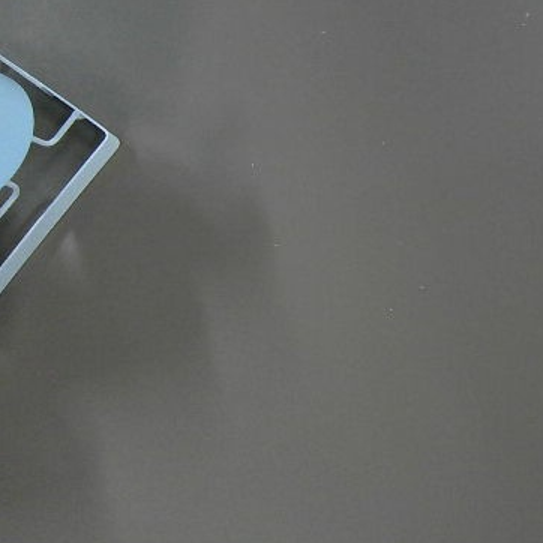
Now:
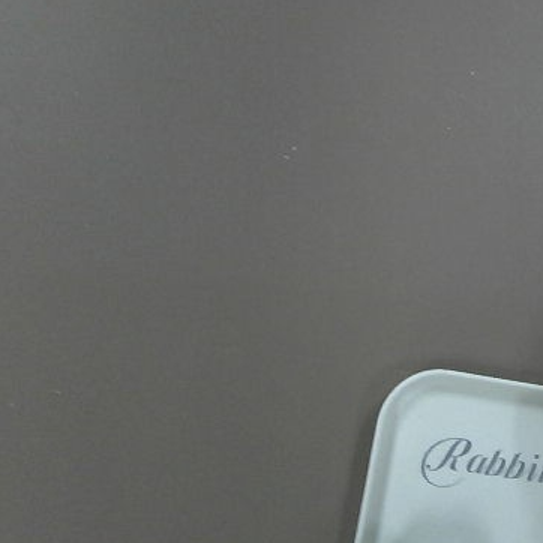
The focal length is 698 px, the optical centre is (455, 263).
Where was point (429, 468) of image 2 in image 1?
out of view
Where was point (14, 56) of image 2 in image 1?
[257, 22]
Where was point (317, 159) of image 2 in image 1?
out of view
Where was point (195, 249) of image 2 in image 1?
[481, 135]
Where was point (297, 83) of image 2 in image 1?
out of view
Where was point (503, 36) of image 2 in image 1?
out of view
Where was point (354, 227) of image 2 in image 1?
out of view
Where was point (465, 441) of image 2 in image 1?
out of view
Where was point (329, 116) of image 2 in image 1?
out of view
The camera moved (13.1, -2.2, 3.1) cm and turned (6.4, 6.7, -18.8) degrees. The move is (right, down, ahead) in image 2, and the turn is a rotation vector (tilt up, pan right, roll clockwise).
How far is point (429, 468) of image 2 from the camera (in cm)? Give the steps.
In image 1: out of view, so can't triangulate
Depth by eye ≈ 38.7 cm
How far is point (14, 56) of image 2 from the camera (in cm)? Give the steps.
In image 1: (257, 22)
Lens distortion: small
Corrected for the turn = (257, 22) rotated by (-6.4, -6.7, 18.8) degrees = (253, 35)
Shift in x = 253 - 14 = 239 px
Pixels from centre = 253 - 455 = -202 px
Depth = (focal length * move right - pixels from centre * move ahead) / shift = (698 * 13.1 - (-202) * 3.1) / 239 = (9143.8 - (-626.2)) / 239 = 9770 / 239 = 40.9 cm
